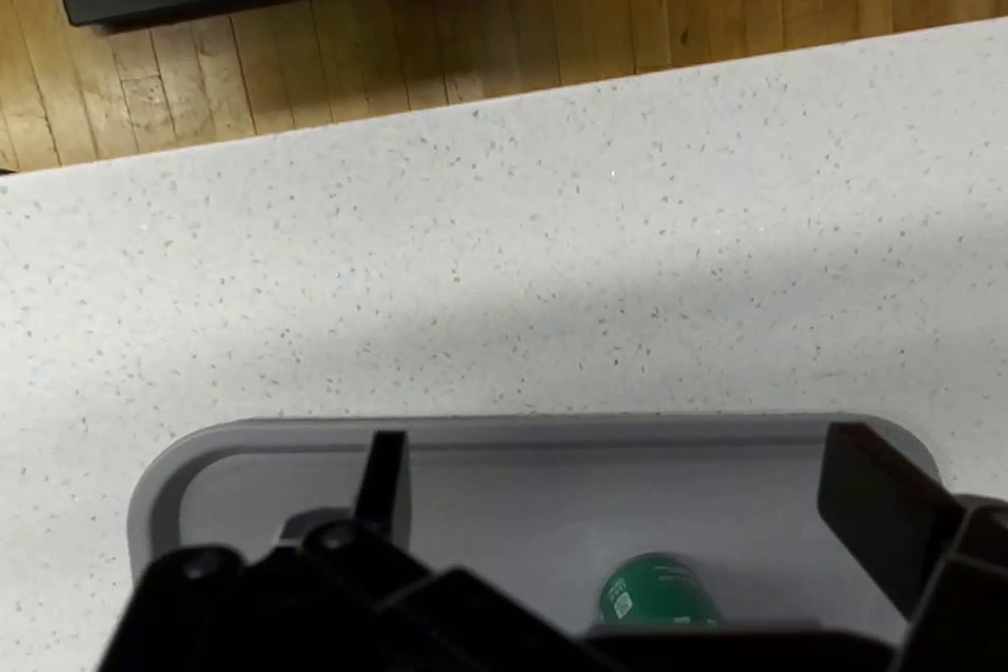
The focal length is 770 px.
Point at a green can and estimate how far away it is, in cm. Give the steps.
Pixel: (654, 596)
Edges: (600, 589), (705, 589)
Size in the image = 705 − 600 = 105 px
Actual size ≈ 5.3 cm
Distance = focal length × actual size ÷ size in the image = 770 × 5.3 ÷ 105 = 38.9 cm
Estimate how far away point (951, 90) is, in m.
0.365
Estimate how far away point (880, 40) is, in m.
0.356
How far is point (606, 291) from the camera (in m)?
0.376
